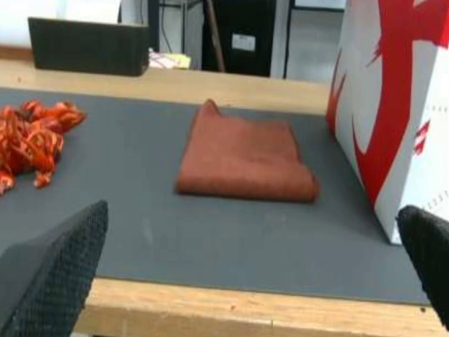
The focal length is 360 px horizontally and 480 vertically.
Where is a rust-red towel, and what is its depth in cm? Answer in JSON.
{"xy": [236, 157], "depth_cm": 41.1}
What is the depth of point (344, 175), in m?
0.437
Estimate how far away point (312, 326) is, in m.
0.247
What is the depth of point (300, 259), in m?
0.302
